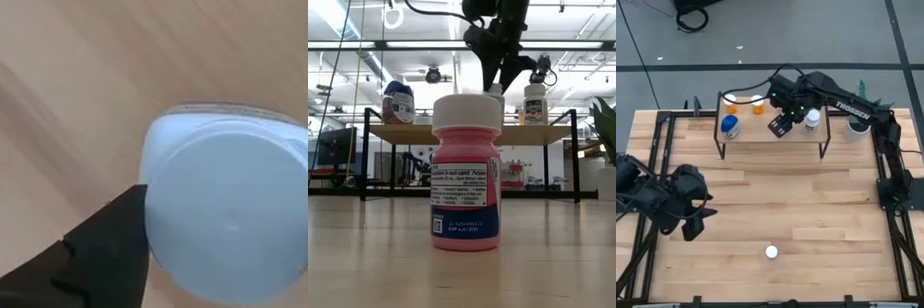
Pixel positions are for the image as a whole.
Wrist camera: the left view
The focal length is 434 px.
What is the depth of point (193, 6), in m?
0.187
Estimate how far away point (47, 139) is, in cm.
33.7
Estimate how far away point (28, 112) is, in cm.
33.6
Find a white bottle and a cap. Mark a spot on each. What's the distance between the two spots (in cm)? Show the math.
White bottle: pixel (229, 210), depth ≈ 9.3 cm
Cap: pixel (161, 238), depth ≈ 9.4 cm
Offset across the image ≈ 1.6 cm
Depth offset = 9.4 - 9.3 = 0.1 cm
Distance = √(offset across the image² + depth offset²) = √(1.6² + 0.1²) = 1.6 cm
